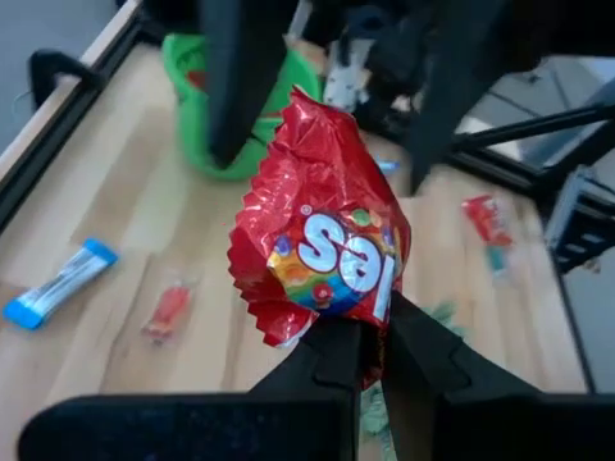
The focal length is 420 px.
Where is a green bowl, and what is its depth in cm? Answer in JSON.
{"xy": [183, 46], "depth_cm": 44.7}
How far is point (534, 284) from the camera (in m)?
0.65
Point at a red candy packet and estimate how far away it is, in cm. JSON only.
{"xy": [320, 234], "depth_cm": 8.4}
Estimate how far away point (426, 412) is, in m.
0.06
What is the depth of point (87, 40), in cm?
169.7
